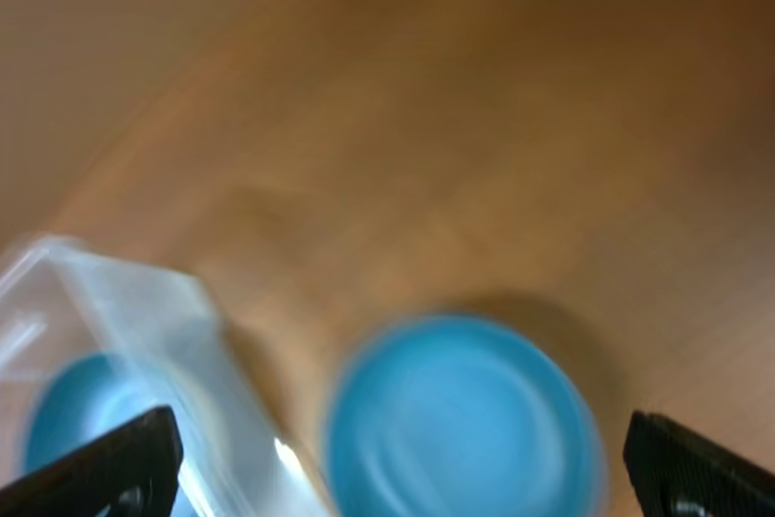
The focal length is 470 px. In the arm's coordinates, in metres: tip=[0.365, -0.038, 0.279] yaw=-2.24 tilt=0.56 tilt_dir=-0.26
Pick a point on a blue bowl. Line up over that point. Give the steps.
Blue bowl: pixel (465, 441)
Where the gripper would land: (504, 331)
Gap right in the image ≈ -0.032 m
Gap up in the image ≈ -0.088 m
Image right, in the arm's axes = (cos(yaw), sin(yaw)) = (cos(-2.24), sin(-2.24)) = (-0.620, -0.784)
Image up, in the arm's axes = (-sin(yaw), cos(yaw)) = (0.784, -0.620)
Move = gap right × image right + gap up × image up = -0.032 × (-0.620, -0.784) + (-0.088) × (0.784, -0.620) = (-0.049, 0.080) m
New position = tip + move = (0.365, -0.038) + (-0.049, 0.080) = (0.316, 0.042) m
Distance to move = √((-0.049)² + 0.080²) = 0.094 m
Already lined up (within 0.02 m)? 0.094 ≥ 0.02, so no
